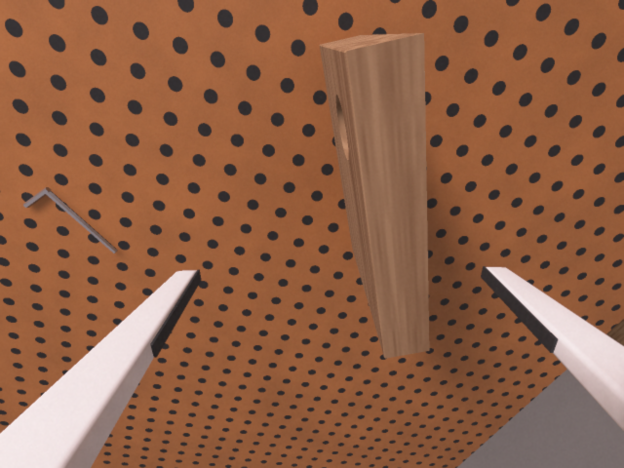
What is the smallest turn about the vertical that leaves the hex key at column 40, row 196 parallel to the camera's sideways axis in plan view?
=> 59°.
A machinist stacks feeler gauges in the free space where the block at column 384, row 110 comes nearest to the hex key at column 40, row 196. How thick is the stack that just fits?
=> 18.9cm.
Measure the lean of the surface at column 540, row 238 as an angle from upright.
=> 90°.
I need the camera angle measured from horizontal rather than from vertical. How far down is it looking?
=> 59°.
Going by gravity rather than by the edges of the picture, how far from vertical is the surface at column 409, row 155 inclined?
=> 90°.
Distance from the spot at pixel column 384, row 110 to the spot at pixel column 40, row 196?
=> 25.5cm.
